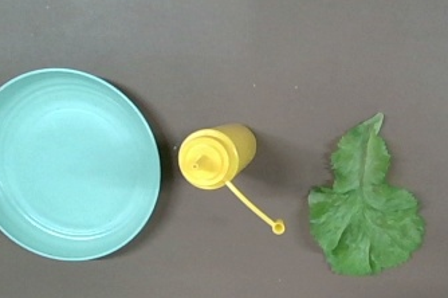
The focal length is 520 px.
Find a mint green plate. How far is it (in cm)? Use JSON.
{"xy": [62, 148], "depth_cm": 54.4}
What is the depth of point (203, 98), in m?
0.537
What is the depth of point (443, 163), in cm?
54.2
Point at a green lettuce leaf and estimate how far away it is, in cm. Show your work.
Pixel: (366, 219)
Edges: (336, 148), (385, 268)
Size in pixels = sqrt((385 - 336)**2 + (268 - 148)**2) = 130 px
True size ~ 13.9 cm
Depth = focal length * true size / size in pixels = 520 * 13.9 / 130 = 55.6 cm
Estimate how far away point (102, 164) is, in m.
0.545
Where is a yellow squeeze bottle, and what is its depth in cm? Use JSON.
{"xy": [213, 155], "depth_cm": 39.5}
